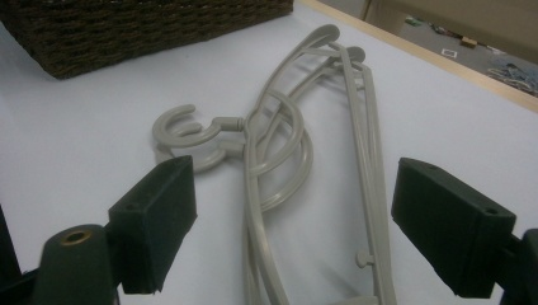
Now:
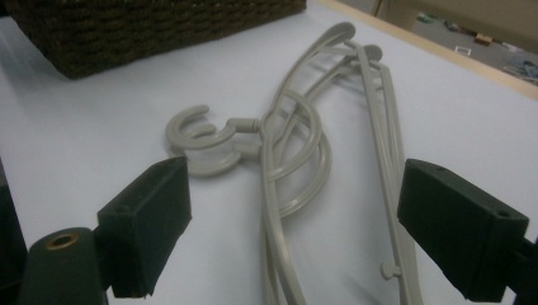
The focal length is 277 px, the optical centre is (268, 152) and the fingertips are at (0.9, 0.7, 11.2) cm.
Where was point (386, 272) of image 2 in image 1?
[360, 261]
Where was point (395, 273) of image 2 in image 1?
[368, 262]
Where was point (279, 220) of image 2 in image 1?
[261, 214]
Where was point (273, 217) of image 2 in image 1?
[255, 211]
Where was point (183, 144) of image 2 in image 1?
[169, 142]
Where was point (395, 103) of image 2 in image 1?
[375, 103]
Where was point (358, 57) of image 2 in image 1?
[341, 58]
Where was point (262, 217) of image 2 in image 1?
[244, 212]
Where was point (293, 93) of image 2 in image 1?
[278, 93]
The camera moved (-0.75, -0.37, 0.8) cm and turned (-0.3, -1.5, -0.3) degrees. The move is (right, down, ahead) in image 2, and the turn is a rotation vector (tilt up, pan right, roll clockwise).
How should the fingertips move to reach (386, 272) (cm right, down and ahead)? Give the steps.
Match in image 1: (360, 261)
Lens distortion: small
Without the rotation = (360, 261) rotated by (0.3, 1.5, 0.3) degrees = (367, 261)
Parallax in x = 367 − 386 = -19 px
Pixels from centre = 367 − 268 = 99 px
Depth = (focal length × move right − pixels from centre × move ahead) / parallax = (277 × (-0.75) − 99 × 0.8) / (-19) = (-207.75 − 79.2) / (-19) = -286.95 / (-19) = 15.1 cm
Right of the camera = (x − centre x) × depth / focal length = (386 − 268) × 15.1 / 277 = 6.4 cm
Down from the camera = (y − centre y) × depth / focal length = (272 − 152) × 15.1 / 277 = 6.5 cm
Offset = (right, down, depth) − fingertips = (6.4, 6.5, 15.1) − (0.9, 0.7, 11.2) = (5.5, 5.8, 3.9) cm
If I closed now, would that point be between the fingertips? no
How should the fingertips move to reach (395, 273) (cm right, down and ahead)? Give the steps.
Match in image 1: (368, 262)
Lens distortion: small
Without the rotation = (368, 262) rotated by (0.3, 1.5, 0.3) degrees = (375, 262)
Parallax in x = 375 − 395 = -20 px
Pixels from centre = 375 − 268 = 107 px
Depth = (focal length × move right − pixels from centre × move ahead) / parallax = (277 × (-0.75) − 107 × 0.8) / (-20) = (-207.75 − 85.6) / (-20) = -293.35 / (-20) = 14.7 cm
Right of the camera = (x − centre x) × depth / focal length = (395 − 268) × 14.7 / 277 = 6.7 cm
Down from the camera = (y − centre y) × depth / focal length = (273 − 152) × 14.7 / 277 = 6.4 cm
Offset = (right, down, depth) − fingertips = (6.7, 6.4, 14.7) − (0.9, 0.7, 11.2) = (5.8, 5.7, 3.5) cm
If I closed now, would that point be between the fingertips? no
